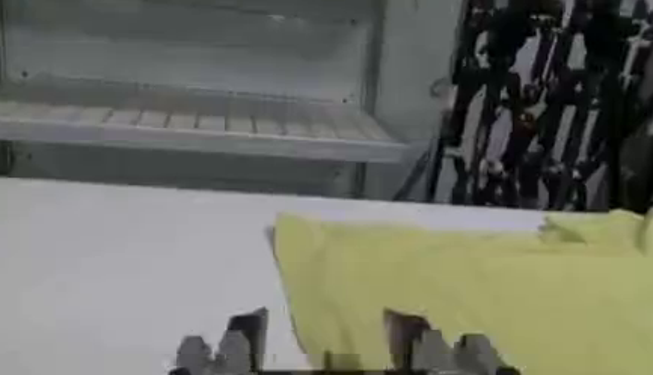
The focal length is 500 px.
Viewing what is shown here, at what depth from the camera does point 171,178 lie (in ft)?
4.154

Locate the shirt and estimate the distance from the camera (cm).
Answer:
(524, 312), 35.4 cm

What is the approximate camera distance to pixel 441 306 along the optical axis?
348 mm

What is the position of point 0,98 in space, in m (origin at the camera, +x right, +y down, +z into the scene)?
(-0.660, -0.180, 0.972)

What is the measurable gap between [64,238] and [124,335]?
0.132 meters

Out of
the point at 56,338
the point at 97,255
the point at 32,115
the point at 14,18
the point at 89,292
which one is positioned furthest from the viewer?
the point at 14,18

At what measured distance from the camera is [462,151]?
1.228 m

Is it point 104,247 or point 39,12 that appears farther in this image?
point 39,12

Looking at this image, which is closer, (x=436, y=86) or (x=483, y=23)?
(x=436, y=86)

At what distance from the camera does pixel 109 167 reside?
4.027 ft

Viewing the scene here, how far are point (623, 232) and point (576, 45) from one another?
902mm

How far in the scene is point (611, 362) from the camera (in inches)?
12.34

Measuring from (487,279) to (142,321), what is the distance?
25.8 cm

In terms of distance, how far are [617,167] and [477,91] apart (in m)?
0.491

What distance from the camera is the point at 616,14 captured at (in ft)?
3.890

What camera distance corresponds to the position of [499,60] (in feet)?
3.761

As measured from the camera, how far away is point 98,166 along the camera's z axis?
122.1 cm

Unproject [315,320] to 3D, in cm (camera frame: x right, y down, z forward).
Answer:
(-0.7, 8.4, 31.1)
